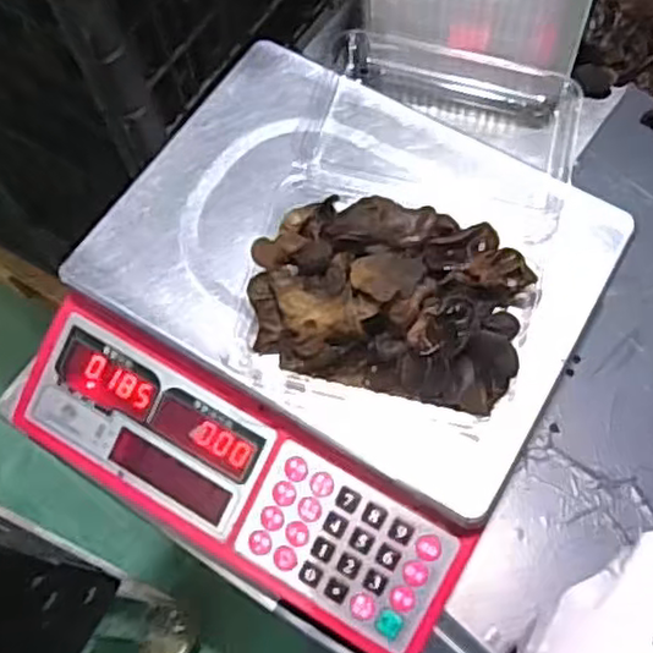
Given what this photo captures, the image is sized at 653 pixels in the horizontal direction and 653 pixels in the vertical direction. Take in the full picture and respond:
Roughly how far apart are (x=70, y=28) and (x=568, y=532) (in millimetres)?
445

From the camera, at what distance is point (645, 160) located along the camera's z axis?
0.62m

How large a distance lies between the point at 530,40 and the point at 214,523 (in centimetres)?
39.2

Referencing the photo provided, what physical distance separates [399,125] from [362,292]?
158 millimetres

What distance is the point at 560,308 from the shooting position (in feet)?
1.54

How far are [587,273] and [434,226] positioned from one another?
10.5 cm

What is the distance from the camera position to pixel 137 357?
1.690ft

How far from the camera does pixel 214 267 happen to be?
49.4cm

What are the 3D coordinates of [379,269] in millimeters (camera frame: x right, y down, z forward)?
(30, -31, 426)

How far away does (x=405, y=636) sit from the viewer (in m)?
0.47

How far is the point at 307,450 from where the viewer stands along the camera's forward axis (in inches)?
18.98

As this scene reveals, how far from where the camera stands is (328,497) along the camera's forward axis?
1.582ft

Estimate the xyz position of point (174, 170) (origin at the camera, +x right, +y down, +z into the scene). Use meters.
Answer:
(-0.096, -0.101, 0.516)

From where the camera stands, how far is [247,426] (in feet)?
1.62

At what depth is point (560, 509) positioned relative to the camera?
52.4 centimetres

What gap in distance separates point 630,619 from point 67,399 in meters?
0.35

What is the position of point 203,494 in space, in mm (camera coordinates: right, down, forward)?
(-73, 101, 508)

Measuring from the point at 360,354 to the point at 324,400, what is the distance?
37 millimetres
